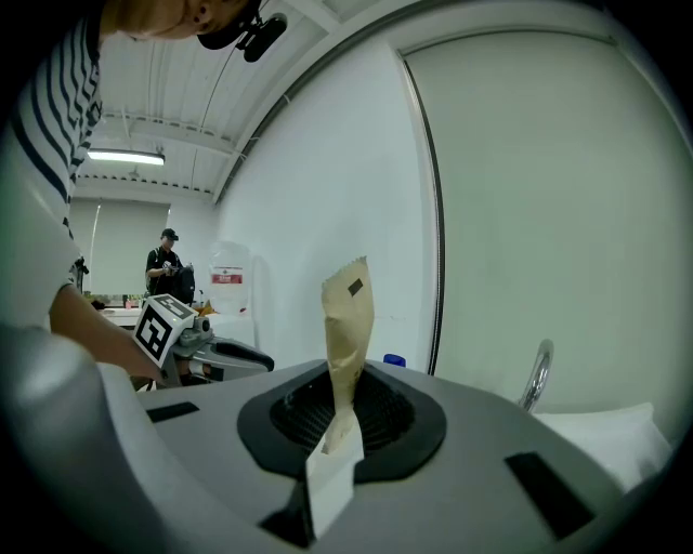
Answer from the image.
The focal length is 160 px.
Looking at this photo, what's the depth of the spot at pixel (277,330) in inches?
Approximately 31.2 in.
The spot at pixel (497,304) — depth in inches?
Approximately 13.9 in.
Quick one: depth of the spot at pixel (447,218) in inches?
Approximately 17.7 in.
What depth does the camera see the spot at pixel (394,329) at in inches?
Approximately 15.7 in.
Distance of the spot at pixel (423,284) from the lens in inches?
Approximately 14.6 in.
